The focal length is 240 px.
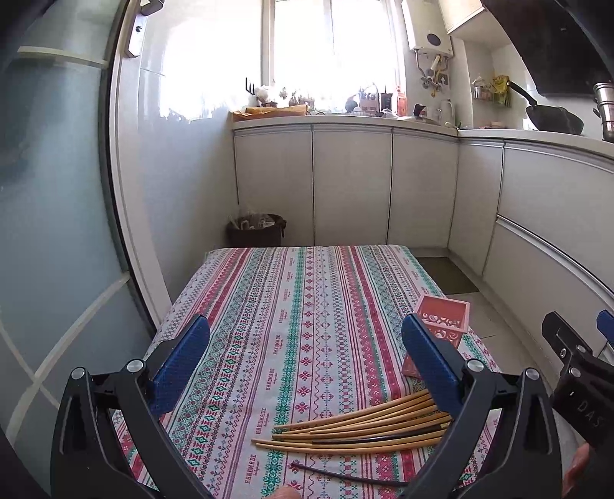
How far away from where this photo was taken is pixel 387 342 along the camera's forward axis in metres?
0.360

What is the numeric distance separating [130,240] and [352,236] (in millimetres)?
1085

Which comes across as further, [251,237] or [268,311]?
[251,237]

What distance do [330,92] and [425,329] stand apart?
1845 millimetres

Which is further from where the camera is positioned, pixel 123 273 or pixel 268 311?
pixel 268 311

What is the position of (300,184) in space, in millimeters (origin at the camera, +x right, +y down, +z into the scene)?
(-33, -335, 1149)

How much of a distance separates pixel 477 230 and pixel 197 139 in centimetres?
127.7

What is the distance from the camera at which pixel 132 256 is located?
32.2 cm

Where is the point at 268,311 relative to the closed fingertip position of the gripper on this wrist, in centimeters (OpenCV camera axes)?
(-7.5, 8.2, 31.7)

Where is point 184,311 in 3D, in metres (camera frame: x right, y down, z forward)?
(-0.250, 0.123, 0.429)

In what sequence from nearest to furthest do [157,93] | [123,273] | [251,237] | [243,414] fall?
1. [243,414]
2. [123,273]
3. [157,93]
4. [251,237]

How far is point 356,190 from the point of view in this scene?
45.29 inches

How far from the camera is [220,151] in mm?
930

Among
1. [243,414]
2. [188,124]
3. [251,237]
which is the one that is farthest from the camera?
[251,237]

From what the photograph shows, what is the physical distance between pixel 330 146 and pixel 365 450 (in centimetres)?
114.0

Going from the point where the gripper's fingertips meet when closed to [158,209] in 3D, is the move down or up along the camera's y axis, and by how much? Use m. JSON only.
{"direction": "up", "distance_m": 0.148}

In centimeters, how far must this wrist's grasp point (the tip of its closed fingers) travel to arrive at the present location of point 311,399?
21.4

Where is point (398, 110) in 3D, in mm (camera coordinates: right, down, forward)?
(671, -1029, 1418)

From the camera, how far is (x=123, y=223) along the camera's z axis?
0.296 m

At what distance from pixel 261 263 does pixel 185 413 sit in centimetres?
43.5

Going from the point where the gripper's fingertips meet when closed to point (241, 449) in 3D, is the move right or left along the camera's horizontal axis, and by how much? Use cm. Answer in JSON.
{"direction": "left", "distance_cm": 7.6}

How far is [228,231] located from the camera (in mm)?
1036

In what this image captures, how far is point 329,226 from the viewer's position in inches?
48.68

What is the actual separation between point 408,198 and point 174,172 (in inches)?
42.57

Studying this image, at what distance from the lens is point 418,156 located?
41.43 inches

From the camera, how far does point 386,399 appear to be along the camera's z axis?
0.850 feet
